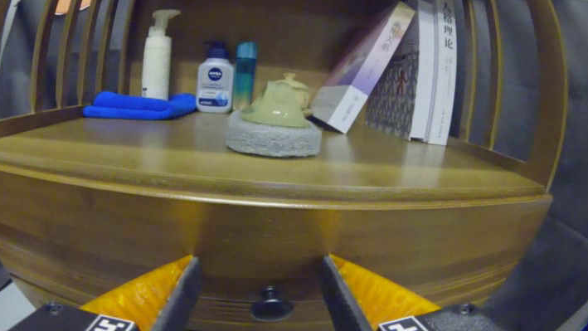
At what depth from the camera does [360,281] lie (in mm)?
115

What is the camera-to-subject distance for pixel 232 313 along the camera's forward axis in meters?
0.151

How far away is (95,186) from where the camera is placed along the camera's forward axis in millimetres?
114

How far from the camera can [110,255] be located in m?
0.127

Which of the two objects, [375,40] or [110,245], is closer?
[110,245]

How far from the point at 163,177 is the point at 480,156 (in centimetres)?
34.6

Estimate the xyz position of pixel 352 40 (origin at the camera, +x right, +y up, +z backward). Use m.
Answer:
(0.109, 0.250, -0.416)

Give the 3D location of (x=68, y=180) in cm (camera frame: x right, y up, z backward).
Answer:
(-12.7, -1.2, -11.1)

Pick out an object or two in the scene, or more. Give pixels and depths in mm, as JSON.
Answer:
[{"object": "countertop", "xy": [123, 156], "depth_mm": 143}, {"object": "grey stone-like stand", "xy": [272, 138], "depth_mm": 178}, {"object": "drawer", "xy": [255, 243], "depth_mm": 134}, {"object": "green teapot", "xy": [279, 102], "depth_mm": 186}, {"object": "white pump bottle", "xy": [157, 55], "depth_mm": 343}, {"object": "folded blue cloth", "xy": [137, 105], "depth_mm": 292}]

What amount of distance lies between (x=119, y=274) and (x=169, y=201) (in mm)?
82

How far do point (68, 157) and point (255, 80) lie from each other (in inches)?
14.32

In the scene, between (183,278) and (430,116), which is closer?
(183,278)

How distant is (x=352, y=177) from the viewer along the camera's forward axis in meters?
0.154

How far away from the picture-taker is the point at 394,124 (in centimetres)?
38.1

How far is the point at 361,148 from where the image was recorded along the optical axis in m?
0.248

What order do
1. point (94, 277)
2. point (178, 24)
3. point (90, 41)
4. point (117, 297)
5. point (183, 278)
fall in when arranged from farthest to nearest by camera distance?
1. point (178, 24)
2. point (90, 41)
3. point (94, 277)
4. point (183, 278)
5. point (117, 297)

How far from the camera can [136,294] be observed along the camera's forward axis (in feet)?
0.287

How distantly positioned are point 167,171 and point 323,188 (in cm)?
8.2
